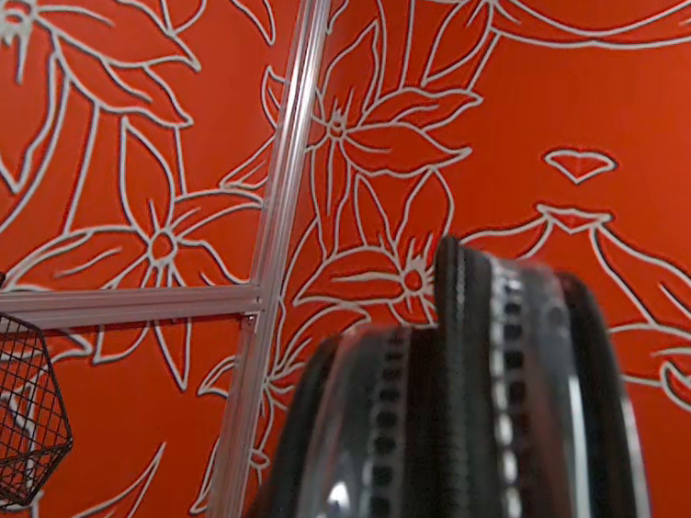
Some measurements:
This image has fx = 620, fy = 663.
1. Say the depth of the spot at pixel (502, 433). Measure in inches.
Approximately 3.0in.
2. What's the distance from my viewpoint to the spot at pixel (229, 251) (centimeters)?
The depth is 92.1cm.
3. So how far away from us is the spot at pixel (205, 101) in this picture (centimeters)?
Roughly 82.5cm from the viewpoint.
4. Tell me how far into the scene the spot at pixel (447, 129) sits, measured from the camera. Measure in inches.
The camera is 32.3in from the spot at pixel (447, 129).
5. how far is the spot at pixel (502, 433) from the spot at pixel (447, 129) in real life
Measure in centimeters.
My estimate is 77.9cm.
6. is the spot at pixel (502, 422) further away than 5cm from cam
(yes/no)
Yes.
